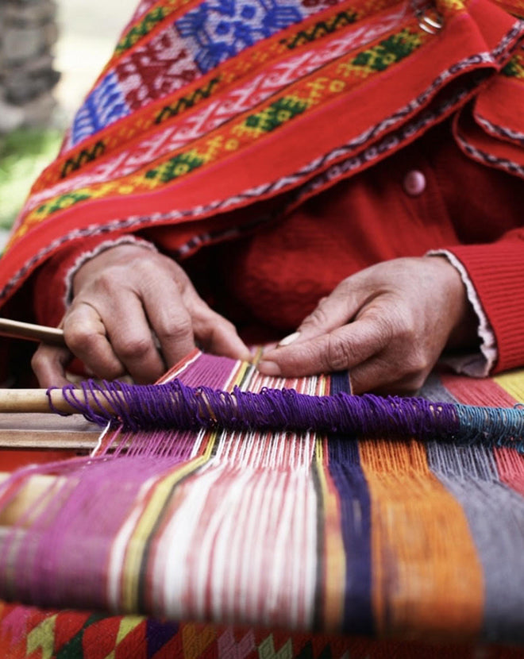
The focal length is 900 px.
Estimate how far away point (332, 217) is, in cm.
93.1
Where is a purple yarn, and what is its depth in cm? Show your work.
Location: (259, 411)
Endpoints: (68, 402), (456, 418)
Apparent span = sqrt((456 - 68)^2 + (418 - 402)^2) = 388 px
Physical span ≈ 27.0 cm
Distance = focal length * physical span / apparent span = 900 * 27.0 / 388 = 62.6 cm
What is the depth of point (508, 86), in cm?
88.4
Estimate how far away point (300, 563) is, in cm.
49.3
